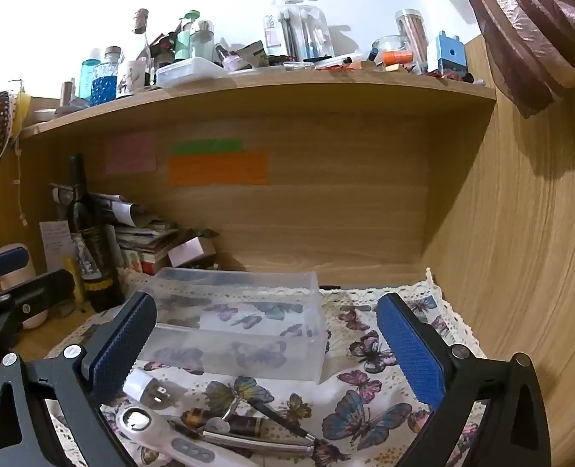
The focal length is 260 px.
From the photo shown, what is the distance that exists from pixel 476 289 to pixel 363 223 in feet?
0.840

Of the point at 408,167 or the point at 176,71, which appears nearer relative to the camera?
the point at 176,71

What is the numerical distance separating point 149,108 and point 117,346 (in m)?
0.322

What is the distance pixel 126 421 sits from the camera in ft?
0.538

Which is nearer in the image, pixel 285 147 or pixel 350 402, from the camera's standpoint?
pixel 350 402

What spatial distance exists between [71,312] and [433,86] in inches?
26.67

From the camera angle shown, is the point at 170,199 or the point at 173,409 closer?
the point at 173,409

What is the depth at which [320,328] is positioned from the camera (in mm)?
275

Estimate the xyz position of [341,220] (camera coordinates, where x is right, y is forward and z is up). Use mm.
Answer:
(104, 498, 24)

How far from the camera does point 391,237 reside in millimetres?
498

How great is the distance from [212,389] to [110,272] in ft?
0.949

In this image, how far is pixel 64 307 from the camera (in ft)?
1.228

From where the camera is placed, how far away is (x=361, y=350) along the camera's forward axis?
32.9 cm

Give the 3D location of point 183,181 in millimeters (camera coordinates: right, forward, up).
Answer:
(-211, 498, 107)

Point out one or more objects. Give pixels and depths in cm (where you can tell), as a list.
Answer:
- butterfly-print cloth (362, 413): 22.8 cm
- brown tube (234, 421): 21.1 cm
- empty clear plastic box (242, 323)
- white plug adapter (145, 386): 21.5 cm
- dark wine bottle (92, 247): 35.2 cm

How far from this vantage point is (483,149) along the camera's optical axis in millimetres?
264

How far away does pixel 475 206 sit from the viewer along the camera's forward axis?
299 mm

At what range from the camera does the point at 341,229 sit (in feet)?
1.647
